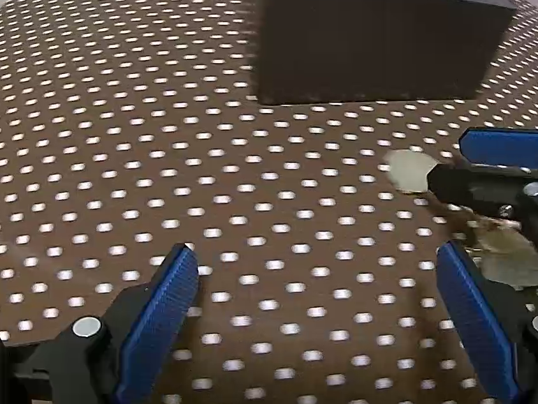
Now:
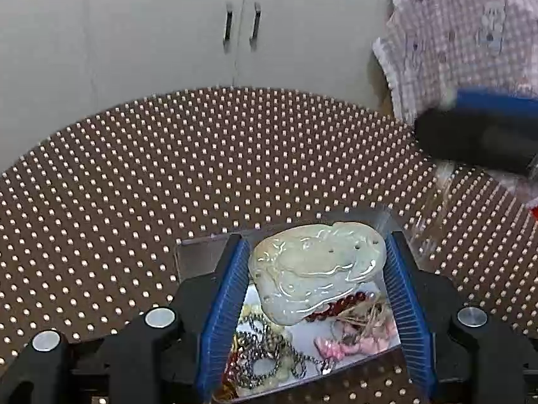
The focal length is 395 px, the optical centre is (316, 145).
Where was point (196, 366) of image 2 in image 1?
on the gripper
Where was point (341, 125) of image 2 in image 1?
out of view
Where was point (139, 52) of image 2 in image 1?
out of view
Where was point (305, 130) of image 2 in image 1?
out of view
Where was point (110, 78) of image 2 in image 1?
out of view
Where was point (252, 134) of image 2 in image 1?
out of view
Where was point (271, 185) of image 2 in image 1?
out of view
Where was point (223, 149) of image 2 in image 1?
out of view
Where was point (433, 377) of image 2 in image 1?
on the gripper
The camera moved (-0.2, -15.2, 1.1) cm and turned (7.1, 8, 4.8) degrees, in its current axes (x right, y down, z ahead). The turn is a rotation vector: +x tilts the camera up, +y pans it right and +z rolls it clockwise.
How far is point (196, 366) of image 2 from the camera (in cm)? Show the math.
In image 1: it moves with the camera, so can't triangulate
Estimated depth ≈ 6.5 cm
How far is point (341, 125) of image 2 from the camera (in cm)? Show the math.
In image 1: out of view, so can't triangulate
Estimated depth ≈ 43.6 cm
